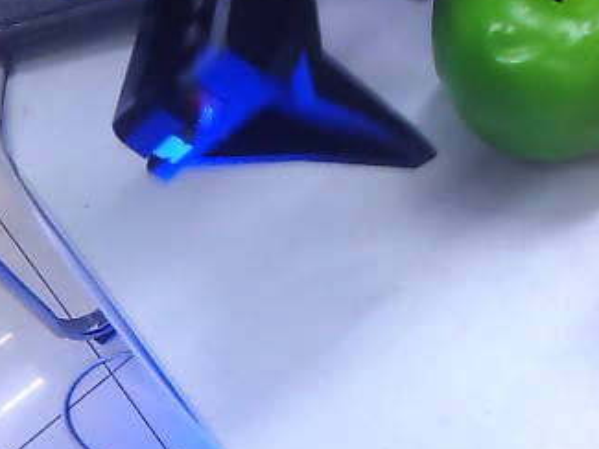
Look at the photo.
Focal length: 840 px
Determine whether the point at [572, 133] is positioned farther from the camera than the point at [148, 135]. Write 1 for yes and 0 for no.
1
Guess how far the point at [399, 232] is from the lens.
Approximately 12.0 in.
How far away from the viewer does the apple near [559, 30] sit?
Approximately 9.8 in.
